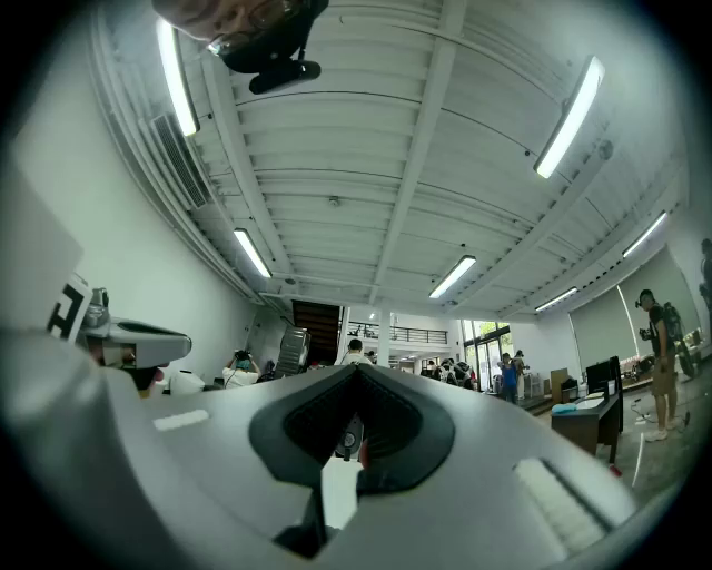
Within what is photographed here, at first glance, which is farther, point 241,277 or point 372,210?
point 241,277

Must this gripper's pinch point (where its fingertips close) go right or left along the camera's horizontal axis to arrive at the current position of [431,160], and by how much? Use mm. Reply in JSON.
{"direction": "right", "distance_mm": 639}

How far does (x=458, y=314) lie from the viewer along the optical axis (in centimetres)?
376.7

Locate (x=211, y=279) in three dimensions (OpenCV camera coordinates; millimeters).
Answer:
(-2942, -49, 2683)

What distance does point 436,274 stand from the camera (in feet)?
9.059

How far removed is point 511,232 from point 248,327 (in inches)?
229.45

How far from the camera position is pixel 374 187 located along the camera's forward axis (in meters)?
1.566

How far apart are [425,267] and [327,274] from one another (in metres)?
1.765

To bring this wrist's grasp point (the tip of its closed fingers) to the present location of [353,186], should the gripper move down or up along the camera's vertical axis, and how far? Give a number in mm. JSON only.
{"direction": "up", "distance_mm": 1034}

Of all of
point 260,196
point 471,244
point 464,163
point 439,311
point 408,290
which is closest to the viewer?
point 464,163

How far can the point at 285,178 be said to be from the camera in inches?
59.82

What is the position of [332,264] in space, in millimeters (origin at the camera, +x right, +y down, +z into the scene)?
(-486, -311, 2843)

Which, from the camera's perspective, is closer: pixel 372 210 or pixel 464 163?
pixel 464 163

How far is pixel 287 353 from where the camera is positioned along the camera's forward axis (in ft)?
10.728

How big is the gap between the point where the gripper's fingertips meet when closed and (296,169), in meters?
1.888

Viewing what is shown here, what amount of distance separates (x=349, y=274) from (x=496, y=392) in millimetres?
4174

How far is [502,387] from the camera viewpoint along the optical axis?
2.615 m

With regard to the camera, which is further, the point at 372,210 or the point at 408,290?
the point at 408,290

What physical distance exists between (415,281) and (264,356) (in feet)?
16.304

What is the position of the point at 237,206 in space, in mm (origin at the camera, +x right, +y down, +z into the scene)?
(-1637, -1013, 1827)

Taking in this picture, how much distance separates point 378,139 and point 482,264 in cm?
234.0

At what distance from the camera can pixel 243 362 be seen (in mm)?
1881

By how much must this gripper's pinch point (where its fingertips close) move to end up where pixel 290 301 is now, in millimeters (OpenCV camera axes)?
(-1764, 423, 3969)

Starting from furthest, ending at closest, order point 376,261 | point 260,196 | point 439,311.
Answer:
point 439,311, point 376,261, point 260,196

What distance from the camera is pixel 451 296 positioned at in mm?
3398

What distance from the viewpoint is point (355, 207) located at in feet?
5.930

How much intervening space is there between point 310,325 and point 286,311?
1021 mm
